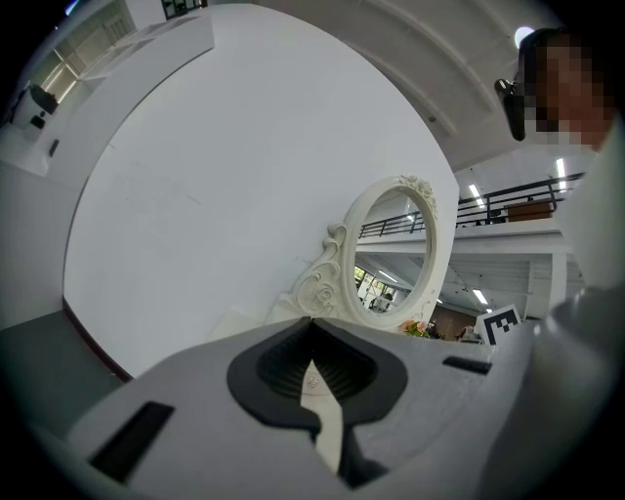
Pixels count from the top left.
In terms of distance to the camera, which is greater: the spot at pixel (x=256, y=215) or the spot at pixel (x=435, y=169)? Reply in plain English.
Looks like the spot at pixel (x=435, y=169).
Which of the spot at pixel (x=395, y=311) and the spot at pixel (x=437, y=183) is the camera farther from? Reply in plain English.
Farther: the spot at pixel (x=437, y=183)
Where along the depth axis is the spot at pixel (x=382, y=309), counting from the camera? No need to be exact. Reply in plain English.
The spot at pixel (x=382, y=309) sits about 22 in away.
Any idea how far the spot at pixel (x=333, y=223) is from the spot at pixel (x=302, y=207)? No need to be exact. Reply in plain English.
roughly 5 in
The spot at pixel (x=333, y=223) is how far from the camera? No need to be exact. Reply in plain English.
Somewhere near 20 in.
